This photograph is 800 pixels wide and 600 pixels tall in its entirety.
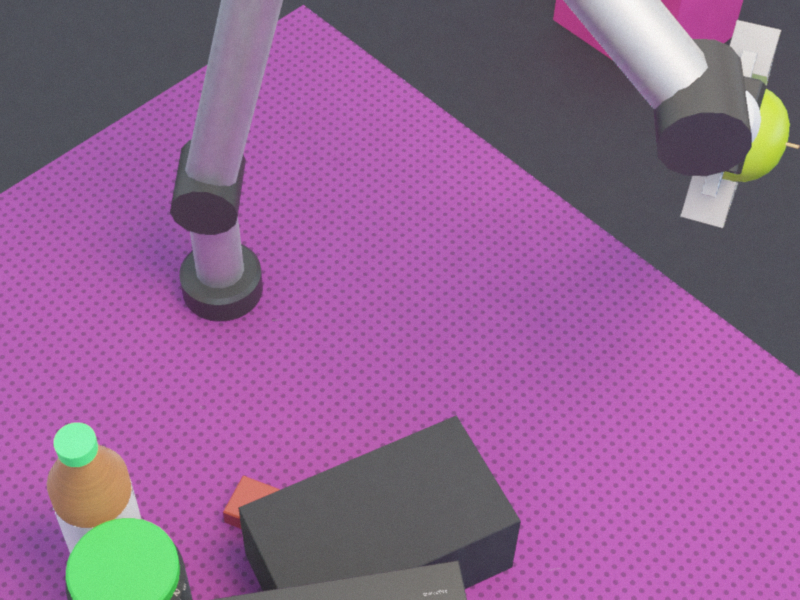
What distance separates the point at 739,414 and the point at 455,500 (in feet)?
1.022

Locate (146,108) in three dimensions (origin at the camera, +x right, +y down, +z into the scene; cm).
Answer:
(-26.9, -20.3, 150.2)

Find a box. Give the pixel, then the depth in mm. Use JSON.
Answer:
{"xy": [386, 515], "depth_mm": 1126}

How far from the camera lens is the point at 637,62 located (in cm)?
87.1

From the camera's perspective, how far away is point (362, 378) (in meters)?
1.305

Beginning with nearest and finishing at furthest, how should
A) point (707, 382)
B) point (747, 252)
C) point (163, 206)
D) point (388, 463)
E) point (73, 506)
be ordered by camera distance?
point (73, 506), point (388, 463), point (707, 382), point (163, 206), point (747, 252)

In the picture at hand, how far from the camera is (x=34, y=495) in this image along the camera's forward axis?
1.228 m

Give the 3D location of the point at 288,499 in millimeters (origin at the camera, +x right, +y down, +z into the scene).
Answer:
(-89, 160, 1133)

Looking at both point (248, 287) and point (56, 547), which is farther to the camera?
point (248, 287)

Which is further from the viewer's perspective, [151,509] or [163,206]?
[163,206]

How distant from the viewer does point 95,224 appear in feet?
4.617

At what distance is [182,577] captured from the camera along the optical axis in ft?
3.482

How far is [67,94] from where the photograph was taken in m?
2.668

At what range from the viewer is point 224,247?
1275 millimetres

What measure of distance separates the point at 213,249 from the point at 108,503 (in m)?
0.290

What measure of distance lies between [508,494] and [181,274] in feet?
1.212

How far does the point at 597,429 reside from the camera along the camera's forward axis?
127.7 centimetres

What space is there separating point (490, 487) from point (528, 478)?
4.38 inches
